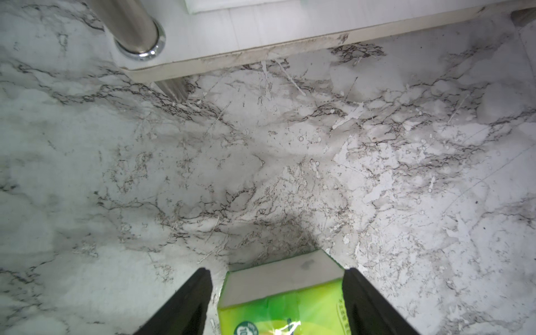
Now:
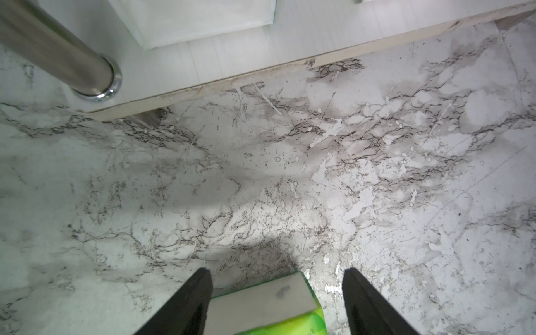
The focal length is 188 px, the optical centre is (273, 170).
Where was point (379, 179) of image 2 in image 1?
[399, 164]
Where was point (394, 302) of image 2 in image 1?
[411, 287]
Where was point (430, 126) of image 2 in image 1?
[449, 114]
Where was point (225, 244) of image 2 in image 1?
[247, 219]
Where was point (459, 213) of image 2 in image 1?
[476, 202]
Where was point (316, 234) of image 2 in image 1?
[337, 214]
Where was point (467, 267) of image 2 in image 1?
[483, 255]
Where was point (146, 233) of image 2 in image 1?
[170, 204]
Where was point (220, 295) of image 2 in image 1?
[242, 269]
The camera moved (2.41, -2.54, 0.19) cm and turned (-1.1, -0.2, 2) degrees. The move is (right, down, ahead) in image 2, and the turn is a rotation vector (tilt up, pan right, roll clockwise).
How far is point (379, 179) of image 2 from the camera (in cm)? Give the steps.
Match in image 1: (399, 164)
Lens distortion: small
Corrected for the turn = (399, 164) rotated by (1.1, 0.2, -2) degrees = (400, 156)
Shift in y = 156 - 179 = -23 px
Pixels from centre = 156 - 170 = -14 px
Depth = (focal length * move down - pixels from centre * move ahead) / shift = (188 * (-2.54) - (-14) * 0.19) / (-23) = (-477.52 - (-2.66)) / (-23) = -474.86 / (-23) = 20.6 cm
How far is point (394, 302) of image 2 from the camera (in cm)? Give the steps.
Match in image 1: (411, 287)
Lens distortion: small, but non-square pixels can throw off triangulation
Depth ≈ 20.4 cm
